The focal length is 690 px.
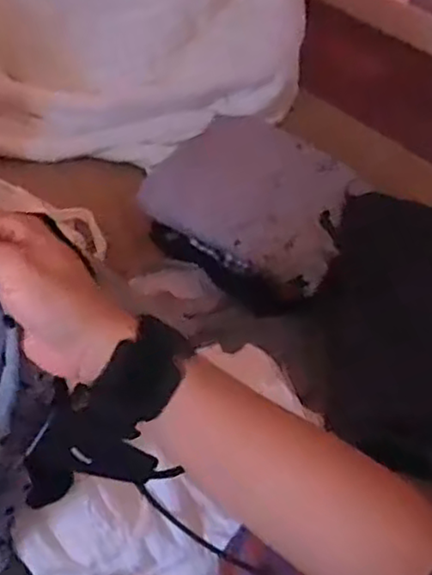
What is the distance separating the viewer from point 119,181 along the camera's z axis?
3.324 feet

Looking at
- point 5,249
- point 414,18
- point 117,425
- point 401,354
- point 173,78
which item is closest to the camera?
point 5,249

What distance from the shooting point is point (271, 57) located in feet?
3.518

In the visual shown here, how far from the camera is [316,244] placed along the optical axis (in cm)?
79.2

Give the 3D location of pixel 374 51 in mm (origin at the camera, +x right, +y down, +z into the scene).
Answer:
(421, -633, 1937)

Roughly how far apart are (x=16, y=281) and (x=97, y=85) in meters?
0.763

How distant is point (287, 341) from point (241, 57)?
19.03 inches

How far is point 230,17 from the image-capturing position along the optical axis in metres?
1.056

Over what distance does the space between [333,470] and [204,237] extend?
502 mm

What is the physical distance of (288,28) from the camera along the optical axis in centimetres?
108.9

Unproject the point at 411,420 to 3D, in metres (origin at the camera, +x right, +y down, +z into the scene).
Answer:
(0.205, 0.143, 0.746)

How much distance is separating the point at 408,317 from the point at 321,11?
1411 mm

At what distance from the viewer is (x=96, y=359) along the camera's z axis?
334mm

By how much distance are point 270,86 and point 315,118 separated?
6.09 inches

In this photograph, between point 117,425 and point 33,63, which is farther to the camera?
point 33,63

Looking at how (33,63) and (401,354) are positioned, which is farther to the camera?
(33,63)

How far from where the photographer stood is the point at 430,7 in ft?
5.870

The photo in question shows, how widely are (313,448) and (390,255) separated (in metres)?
0.459

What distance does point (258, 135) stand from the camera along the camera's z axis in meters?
0.886

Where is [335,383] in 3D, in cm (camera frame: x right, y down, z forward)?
(13.2, 10.9, 78.5)

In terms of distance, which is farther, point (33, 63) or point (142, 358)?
point (33, 63)

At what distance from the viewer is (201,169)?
2.810 feet

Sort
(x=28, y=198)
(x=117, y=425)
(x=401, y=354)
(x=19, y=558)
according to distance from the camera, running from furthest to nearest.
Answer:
(x=28, y=198)
(x=401, y=354)
(x=19, y=558)
(x=117, y=425)
